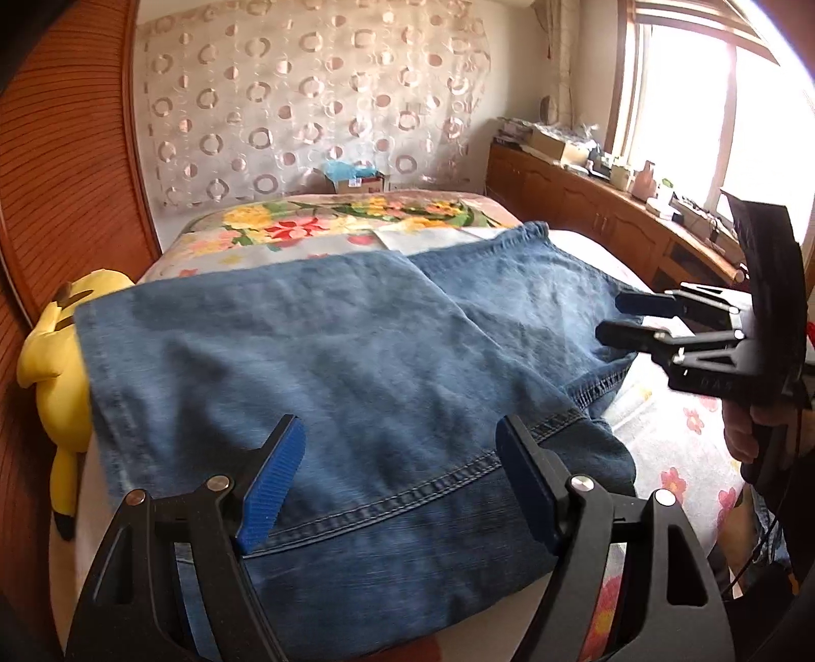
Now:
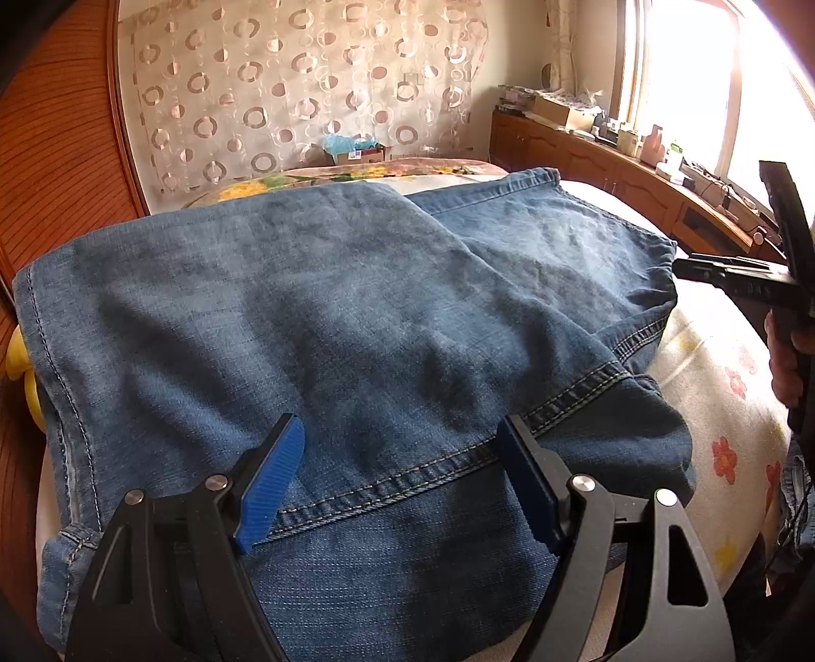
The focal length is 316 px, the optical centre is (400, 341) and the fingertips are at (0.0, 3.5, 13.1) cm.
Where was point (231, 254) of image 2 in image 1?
[275, 312]
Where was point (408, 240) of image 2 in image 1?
[418, 306]
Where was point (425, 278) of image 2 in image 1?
[431, 340]
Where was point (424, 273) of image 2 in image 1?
[430, 336]
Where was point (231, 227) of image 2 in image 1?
[274, 288]
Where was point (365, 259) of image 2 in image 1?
[383, 324]
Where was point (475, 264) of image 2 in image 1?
[470, 328]
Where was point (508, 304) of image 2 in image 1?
[495, 362]
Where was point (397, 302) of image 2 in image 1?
[410, 361]
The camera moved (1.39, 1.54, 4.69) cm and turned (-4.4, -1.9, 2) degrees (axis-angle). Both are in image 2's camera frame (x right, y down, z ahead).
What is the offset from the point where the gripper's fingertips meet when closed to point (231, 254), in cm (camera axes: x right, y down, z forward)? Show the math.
Same point in image 1: (275, 312)
Lens distortion: too large to triangulate
Estimated depth ≈ 13.9 cm
Right of the camera ≈ -8.6 cm
Down from the camera ≈ -4.4 cm
From the fingertips = (right, down, depth) − fingertips = (-8.6, -4.4, 13.9) − (0.0, 3.5, 13.1) = (-8.6, -7.9, 0.8) cm
Between the fingers? no
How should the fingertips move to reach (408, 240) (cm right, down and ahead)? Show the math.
Same point in image 1: (418, 306)
Lens distortion: too large to triangulate
Estimated depth ≈ 17.5 cm
Right of the camera ≈ 0.5 cm
Down from the camera ≈ -5.8 cm
From the fingertips = (right, down, depth) − fingertips = (0.5, -5.8, 17.5) − (0.0, 3.5, 13.1) = (0.5, -9.3, 4.4) cm
Between the fingers? no
